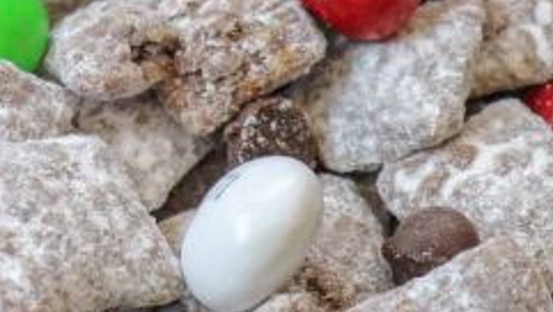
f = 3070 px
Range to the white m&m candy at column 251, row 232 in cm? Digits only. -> 27
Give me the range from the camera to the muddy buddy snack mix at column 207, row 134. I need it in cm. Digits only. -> 29
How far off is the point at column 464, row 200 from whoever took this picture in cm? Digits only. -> 29
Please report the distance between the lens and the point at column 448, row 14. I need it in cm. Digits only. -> 29
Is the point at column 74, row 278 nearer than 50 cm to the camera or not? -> Yes
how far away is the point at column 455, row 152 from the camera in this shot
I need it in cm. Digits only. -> 29
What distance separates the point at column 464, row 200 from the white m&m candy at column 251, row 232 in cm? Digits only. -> 2
